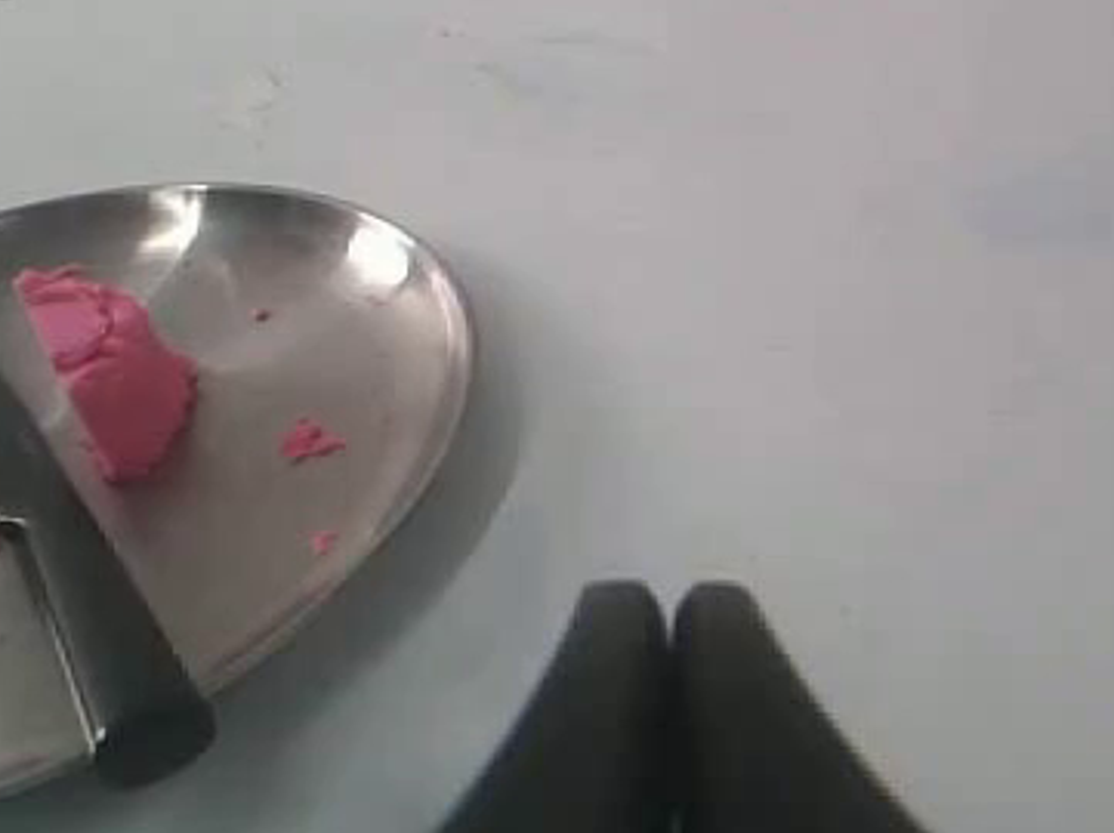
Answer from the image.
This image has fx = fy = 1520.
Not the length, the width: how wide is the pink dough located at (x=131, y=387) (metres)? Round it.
0.03 metres or so.
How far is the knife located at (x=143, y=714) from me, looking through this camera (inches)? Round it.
That's 12 inches.
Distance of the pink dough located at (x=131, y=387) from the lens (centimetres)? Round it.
The camera is 44 centimetres from the pink dough located at (x=131, y=387).
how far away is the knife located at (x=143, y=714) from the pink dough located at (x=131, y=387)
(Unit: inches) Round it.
Around 6 inches.
